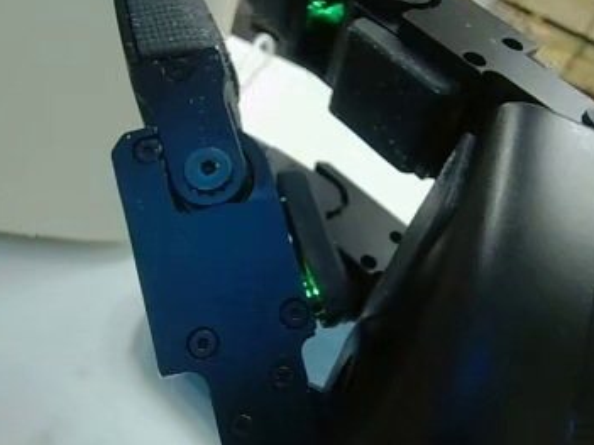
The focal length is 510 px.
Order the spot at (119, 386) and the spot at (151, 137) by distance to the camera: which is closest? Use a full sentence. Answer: Of the spot at (119, 386) and the spot at (151, 137), nearest the camera position is the spot at (151, 137).
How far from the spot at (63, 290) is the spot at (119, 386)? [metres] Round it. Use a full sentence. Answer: A straight line from the spot at (119, 386) to the spot at (63, 290) would be 0.05 m long.
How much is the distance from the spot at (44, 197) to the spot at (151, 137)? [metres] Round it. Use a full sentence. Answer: Taking depth into account, the spot at (44, 197) and the spot at (151, 137) are 0.17 m apart.
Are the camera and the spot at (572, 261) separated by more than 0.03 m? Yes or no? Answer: yes
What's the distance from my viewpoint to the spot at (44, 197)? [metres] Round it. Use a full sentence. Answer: The z-distance from the camera to the spot at (44, 197) is 0.22 m.
